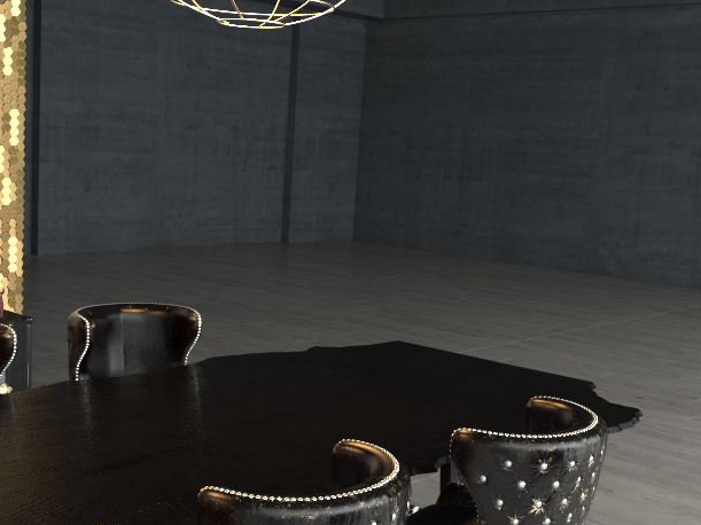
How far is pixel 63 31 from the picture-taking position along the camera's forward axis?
13.3m

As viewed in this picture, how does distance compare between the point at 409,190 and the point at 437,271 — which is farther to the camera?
the point at 409,190

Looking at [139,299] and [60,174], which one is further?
[60,174]

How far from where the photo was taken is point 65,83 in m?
13.5

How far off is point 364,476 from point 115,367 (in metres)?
1.78

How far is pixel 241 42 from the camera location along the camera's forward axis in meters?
15.9

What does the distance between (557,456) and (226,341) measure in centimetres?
647

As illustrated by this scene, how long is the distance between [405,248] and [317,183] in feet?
6.10

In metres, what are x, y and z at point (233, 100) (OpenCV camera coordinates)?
(-1.83, -2.53, 15.95)

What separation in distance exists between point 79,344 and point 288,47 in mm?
13827

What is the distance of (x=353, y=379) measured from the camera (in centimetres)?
352

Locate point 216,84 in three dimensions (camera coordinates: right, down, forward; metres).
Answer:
(-2.06, -2.73, 15.65)

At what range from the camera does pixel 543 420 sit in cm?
270

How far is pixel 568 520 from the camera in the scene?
2410 millimetres

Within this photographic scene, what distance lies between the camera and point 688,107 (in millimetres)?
14179

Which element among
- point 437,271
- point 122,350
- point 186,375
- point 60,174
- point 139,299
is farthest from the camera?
point 437,271

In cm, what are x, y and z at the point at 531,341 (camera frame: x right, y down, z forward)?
(168, 73, 954)

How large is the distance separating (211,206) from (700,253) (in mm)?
7198

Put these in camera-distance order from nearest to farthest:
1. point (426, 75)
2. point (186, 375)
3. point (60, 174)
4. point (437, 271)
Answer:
point (186, 375) < point (60, 174) < point (437, 271) < point (426, 75)

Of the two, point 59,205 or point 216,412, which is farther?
point 59,205

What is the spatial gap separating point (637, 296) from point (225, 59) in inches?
280

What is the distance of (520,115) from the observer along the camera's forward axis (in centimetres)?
1591

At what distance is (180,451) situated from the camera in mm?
2598
